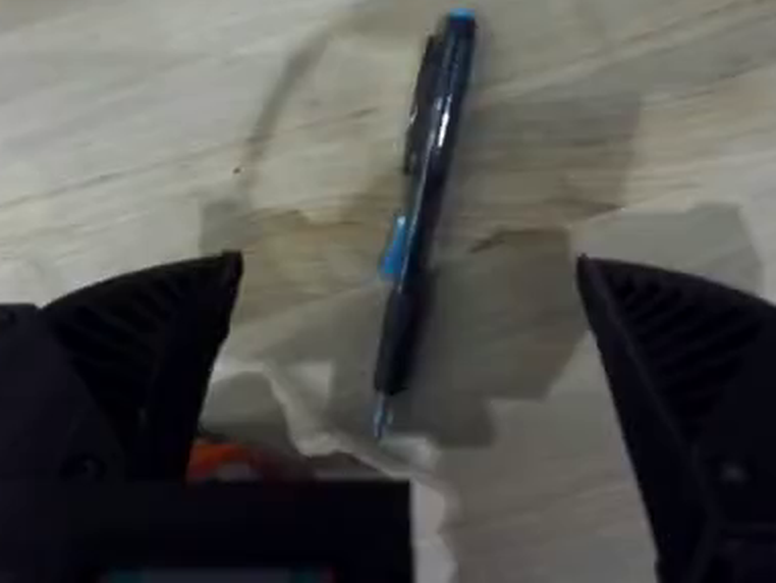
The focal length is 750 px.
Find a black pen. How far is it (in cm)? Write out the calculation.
Position in the image: (449, 45)
Edge pixels: (378, 437), (454, 11)
Apparent size = √((454 − 378)² + (437 − 11)²) = 433 px
True size ≈ 14.6 cm
Distance from the camera = focal length × true size ÷ apparent size = 750 × 14.6 ÷ 433 = 25.3 cm
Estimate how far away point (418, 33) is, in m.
0.253
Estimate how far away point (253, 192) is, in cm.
25.8
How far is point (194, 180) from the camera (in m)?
0.259
